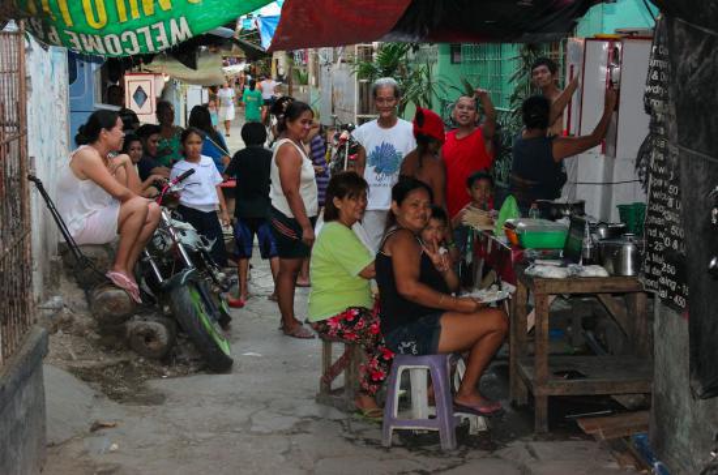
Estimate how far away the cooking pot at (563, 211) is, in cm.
720.3
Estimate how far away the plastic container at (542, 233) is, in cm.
674.2
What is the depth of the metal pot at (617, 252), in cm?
617.6
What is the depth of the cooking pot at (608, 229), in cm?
642.6
